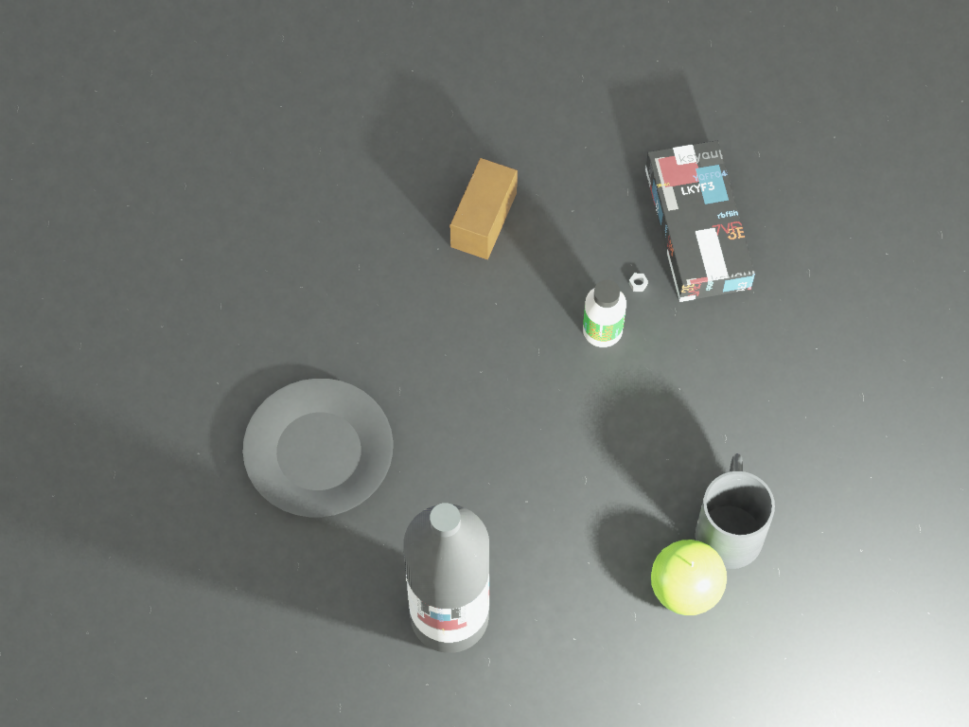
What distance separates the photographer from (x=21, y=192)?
2595 millimetres

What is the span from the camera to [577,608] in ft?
7.785

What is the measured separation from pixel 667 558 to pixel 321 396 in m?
0.452

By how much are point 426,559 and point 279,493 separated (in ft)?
1.122

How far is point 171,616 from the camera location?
2368mm

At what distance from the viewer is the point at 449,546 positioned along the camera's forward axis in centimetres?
210.8

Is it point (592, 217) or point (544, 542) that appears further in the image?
point (592, 217)

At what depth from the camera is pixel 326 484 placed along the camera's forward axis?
2.431 metres

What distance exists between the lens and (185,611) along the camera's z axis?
237.1 cm

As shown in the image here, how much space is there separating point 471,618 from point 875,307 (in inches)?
25.47

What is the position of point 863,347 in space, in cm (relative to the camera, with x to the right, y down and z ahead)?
(44.9, -1.9, 250.8)

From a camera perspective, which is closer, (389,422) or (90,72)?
(389,422)

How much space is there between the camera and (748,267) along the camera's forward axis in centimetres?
250.3

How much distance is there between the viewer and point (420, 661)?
7.700ft

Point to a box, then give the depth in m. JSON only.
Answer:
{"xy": [484, 208], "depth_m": 2.520}

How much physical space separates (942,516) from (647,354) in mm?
388

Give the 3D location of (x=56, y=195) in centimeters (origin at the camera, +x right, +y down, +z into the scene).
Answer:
(-52.5, -20.6, 259.3)
